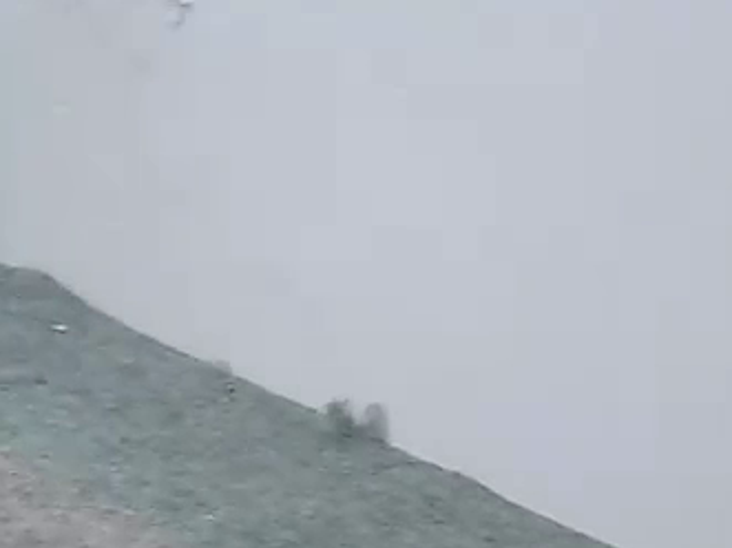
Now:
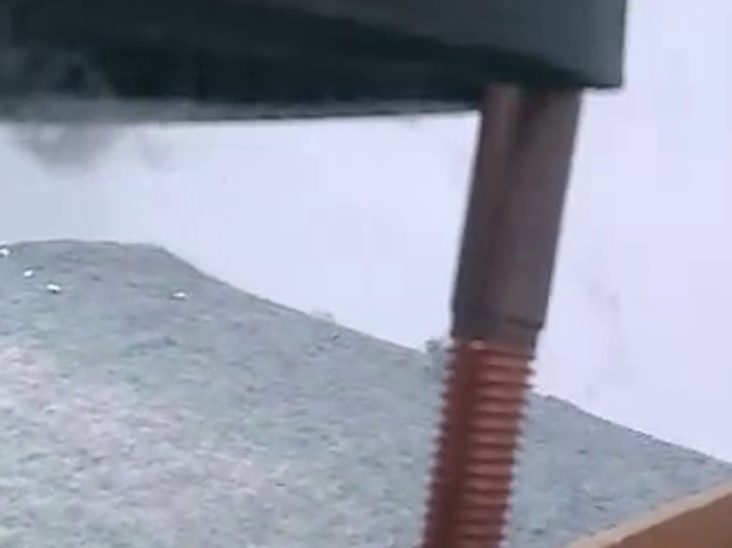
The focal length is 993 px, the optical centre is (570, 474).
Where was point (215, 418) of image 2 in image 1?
[77, 472]
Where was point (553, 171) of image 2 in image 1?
moved
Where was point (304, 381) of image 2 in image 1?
[187, 436]
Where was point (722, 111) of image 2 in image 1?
[662, 197]
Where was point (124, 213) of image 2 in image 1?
[12, 234]
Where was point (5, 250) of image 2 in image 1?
out of view
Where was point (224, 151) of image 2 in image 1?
[128, 180]
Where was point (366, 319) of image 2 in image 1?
[266, 372]
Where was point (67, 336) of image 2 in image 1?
out of view
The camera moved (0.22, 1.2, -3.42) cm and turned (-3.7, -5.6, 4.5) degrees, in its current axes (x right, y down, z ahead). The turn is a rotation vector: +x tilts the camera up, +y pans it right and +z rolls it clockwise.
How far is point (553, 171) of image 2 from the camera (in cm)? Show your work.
Same point in image 1: it moved, so can't triangulate
Depth ≈ 9.1 cm
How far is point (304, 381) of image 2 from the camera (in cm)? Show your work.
Same point in image 1: (187, 436)
Lens distortion: small
Corrected for the turn = (187, 436) rotated by (3.7, 5.6, -4.5) degrees = (289, 399)
Disparity in y = 399 − 381 = 18 px
Pixels from centre = 399 − 474 = -75 px
Depth = (focal length × move down − pixels from centre × move ahead) / disparity = (993 × 1.2 − (-75) × (-3.42)) / 18 = (1191.6 − 256.5) / 18 = 935.1 / 18 = 52.0 cm
